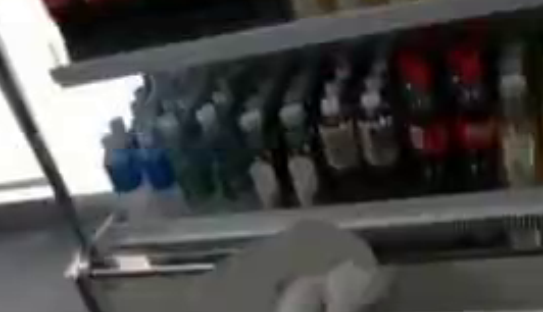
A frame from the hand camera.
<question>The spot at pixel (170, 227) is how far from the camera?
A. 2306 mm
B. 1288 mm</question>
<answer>B.</answer>
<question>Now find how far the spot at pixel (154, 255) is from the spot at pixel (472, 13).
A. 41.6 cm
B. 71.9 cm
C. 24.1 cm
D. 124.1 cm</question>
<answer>B.</answer>
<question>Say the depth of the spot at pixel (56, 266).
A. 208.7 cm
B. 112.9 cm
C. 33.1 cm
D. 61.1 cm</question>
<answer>A.</answer>
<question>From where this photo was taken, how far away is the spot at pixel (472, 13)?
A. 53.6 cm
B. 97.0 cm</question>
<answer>B.</answer>
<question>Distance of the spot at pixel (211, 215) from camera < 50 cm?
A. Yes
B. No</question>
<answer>B.</answer>
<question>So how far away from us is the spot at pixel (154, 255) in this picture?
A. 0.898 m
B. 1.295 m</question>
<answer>B.</answer>
